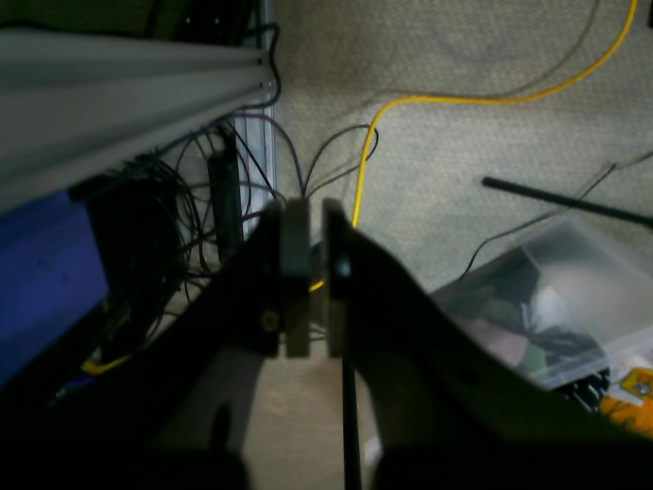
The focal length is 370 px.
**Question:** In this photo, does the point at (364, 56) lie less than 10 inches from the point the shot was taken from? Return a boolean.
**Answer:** False

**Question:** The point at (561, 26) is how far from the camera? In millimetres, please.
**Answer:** Close to 548 millimetres.

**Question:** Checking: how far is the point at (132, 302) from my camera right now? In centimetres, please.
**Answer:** About 60.4 centimetres.

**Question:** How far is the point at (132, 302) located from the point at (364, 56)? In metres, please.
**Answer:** Roughly 0.536 metres in a straight line.

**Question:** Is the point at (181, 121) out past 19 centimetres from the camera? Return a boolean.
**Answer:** True

